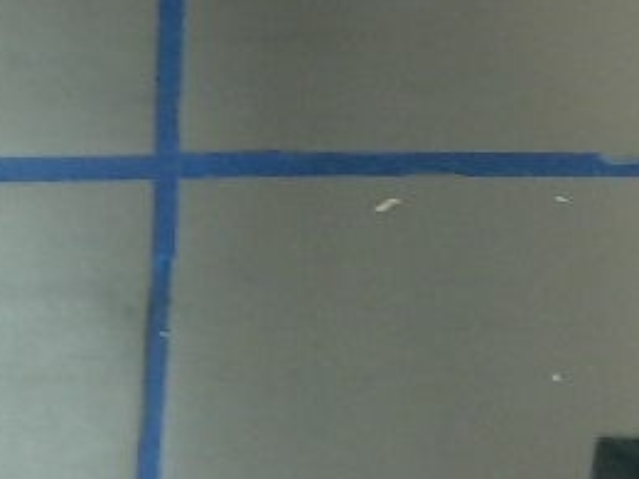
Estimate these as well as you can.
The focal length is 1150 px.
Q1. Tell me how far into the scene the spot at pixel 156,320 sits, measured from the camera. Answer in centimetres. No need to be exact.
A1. Its depth is about 45 cm.

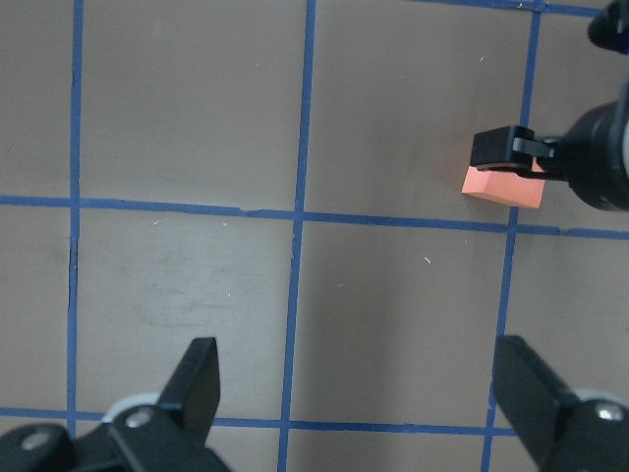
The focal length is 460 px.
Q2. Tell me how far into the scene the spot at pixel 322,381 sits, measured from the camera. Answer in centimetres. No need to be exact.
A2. Its depth is about 52 cm.

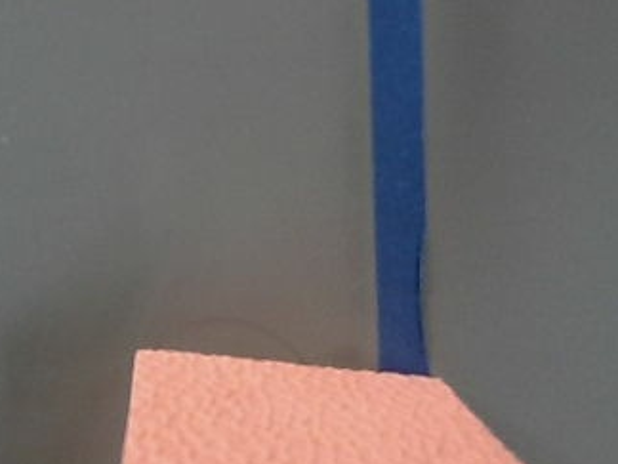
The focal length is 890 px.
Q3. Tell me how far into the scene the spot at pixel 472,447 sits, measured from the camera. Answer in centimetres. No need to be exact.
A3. Its depth is about 13 cm.

